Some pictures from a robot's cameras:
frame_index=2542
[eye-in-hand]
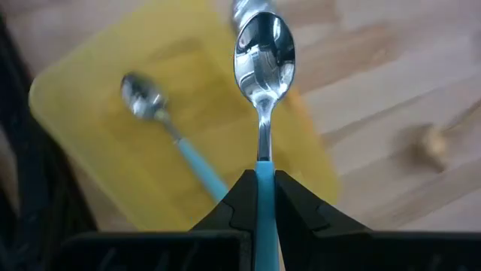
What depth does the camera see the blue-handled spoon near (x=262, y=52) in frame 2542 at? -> 11.3 cm.
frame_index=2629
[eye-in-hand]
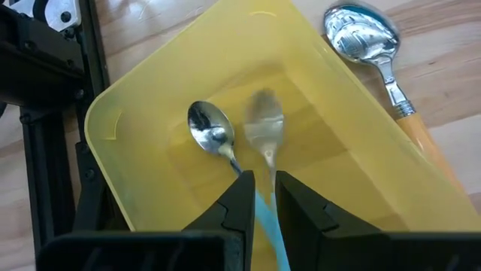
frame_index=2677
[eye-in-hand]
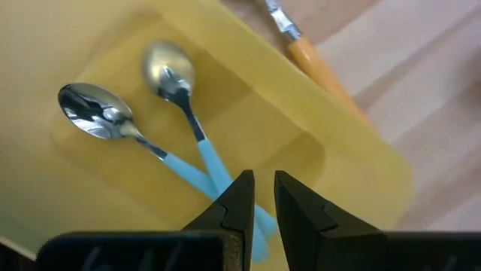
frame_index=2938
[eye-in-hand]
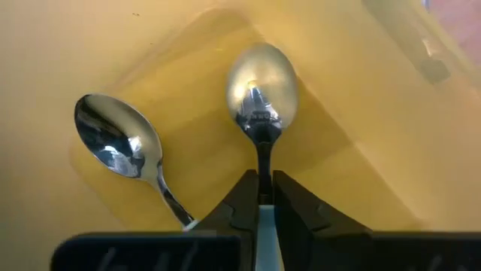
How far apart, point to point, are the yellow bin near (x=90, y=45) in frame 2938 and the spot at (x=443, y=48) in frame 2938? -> 15.9 cm.
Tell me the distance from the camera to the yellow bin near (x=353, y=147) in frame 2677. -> 17.7 cm.
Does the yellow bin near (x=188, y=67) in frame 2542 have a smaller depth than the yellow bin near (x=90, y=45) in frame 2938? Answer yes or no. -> No.
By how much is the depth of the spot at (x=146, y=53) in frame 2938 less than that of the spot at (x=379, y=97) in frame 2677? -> 6.4 cm.
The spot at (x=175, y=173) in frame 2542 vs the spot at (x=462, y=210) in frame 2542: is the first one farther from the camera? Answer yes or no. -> No.
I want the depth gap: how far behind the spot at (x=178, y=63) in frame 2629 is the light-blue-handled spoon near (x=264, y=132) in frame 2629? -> 2.3 cm.
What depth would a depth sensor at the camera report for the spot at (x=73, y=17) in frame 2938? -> 11.2 cm.
